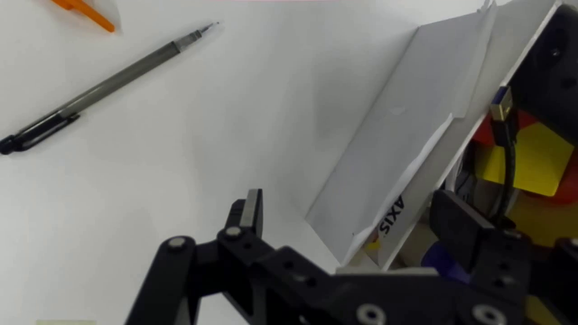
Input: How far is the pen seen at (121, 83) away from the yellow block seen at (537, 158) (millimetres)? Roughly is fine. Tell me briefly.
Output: Around 282 mm.
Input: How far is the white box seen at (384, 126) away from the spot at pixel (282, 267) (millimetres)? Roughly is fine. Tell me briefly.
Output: Around 148 mm.
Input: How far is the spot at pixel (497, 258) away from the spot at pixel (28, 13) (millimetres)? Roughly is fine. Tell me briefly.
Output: Around 251 mm.
